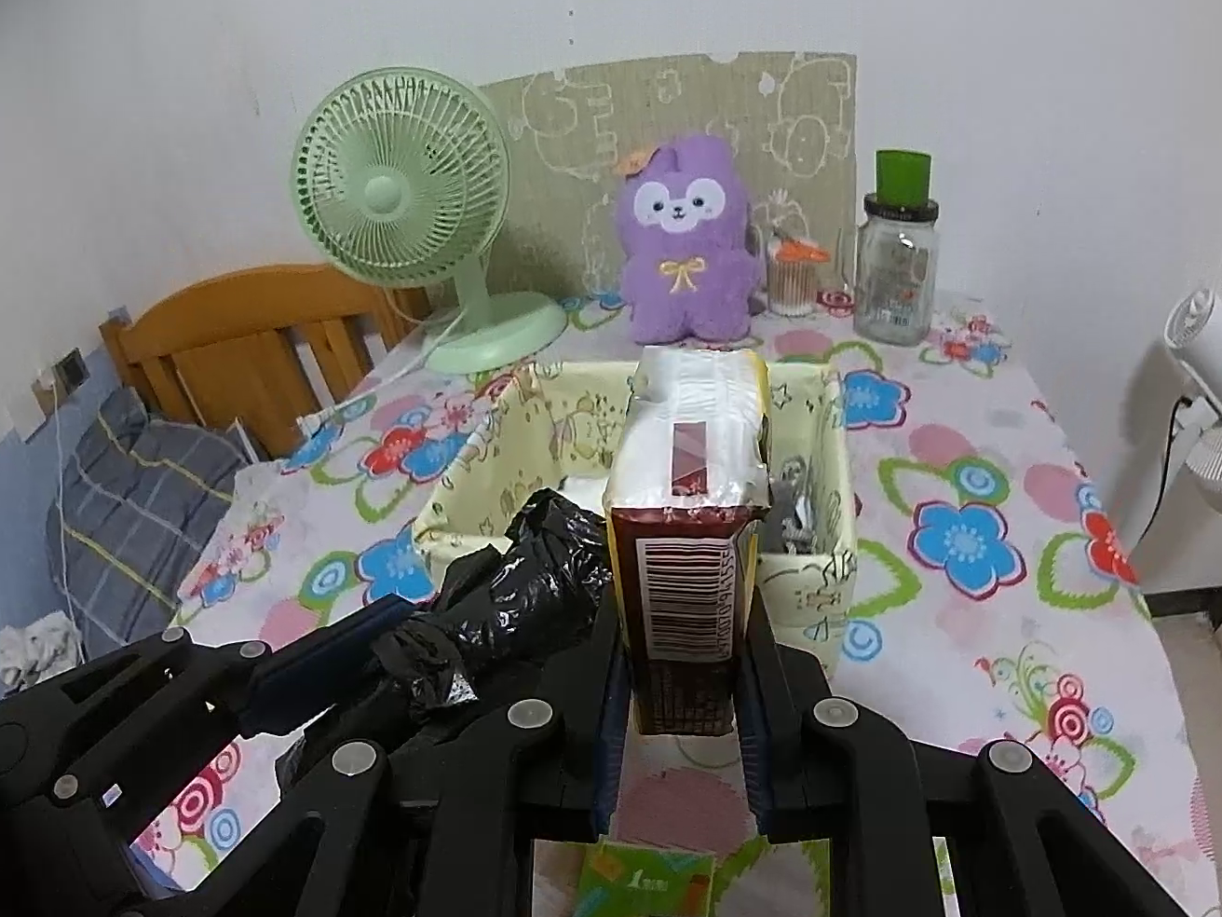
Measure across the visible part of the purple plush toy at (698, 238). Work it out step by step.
Real size ≈ 12.6 cm
Endpoints: (621, 243), (747, 236)
Size in pixels = √((747 - 621)² + (243 - 236)²) = 126 px
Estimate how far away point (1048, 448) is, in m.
0.389
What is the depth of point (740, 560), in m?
0.080
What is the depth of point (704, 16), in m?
0.465
